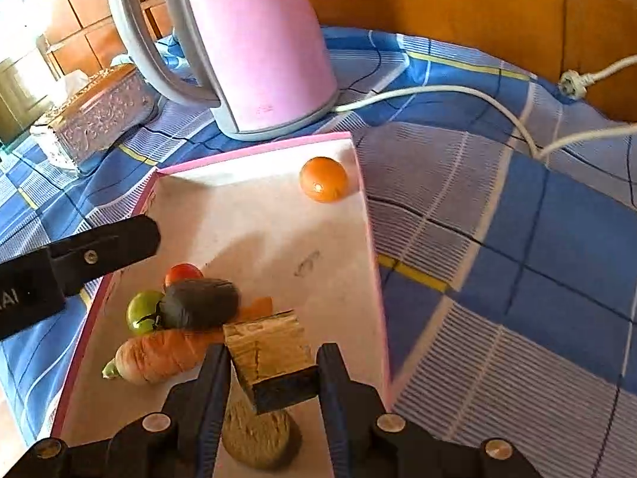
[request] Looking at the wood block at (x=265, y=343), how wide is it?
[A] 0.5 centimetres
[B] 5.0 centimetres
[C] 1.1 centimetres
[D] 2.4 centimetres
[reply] [D]
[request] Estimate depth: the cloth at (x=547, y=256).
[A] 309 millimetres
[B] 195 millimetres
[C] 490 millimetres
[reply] [B]
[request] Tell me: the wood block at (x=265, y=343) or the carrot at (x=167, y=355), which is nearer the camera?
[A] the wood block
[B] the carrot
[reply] [A]
